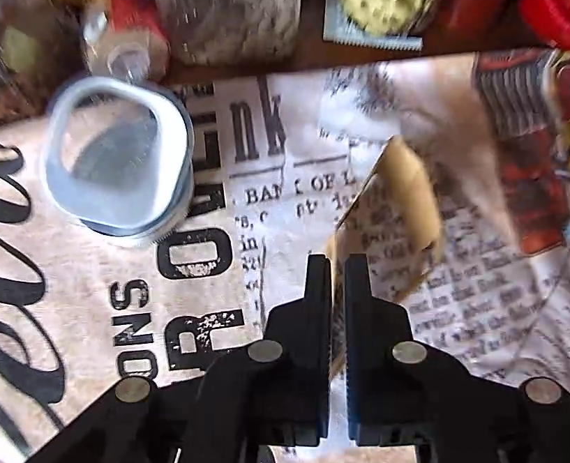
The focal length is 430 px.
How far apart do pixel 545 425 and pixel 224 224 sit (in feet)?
0.62

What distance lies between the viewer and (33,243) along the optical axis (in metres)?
0.22

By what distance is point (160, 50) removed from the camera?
232 millimetres

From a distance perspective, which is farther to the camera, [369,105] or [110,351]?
[369,105]

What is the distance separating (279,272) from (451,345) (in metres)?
0.09

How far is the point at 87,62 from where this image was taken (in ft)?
0.75

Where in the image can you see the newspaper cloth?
[58,304]

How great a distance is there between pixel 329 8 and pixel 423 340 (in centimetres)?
23.8

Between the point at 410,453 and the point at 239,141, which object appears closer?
the point at 410,453

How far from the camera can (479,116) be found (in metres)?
0.25

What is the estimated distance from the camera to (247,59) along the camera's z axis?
10.31 inches

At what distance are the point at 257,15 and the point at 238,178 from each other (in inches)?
3.85

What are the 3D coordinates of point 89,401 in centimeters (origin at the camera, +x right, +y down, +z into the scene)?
(-9.9, 8.8, 18.8)

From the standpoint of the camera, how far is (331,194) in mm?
230

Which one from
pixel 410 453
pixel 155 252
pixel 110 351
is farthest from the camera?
pixel 155 252

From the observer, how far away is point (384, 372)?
7.9cm

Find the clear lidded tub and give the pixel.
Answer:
(118,160)

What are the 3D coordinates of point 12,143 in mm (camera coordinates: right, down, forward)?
(-160, -43, 209)

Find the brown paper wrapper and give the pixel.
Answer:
(415, 196)

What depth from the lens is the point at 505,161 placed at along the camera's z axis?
0.774 ft
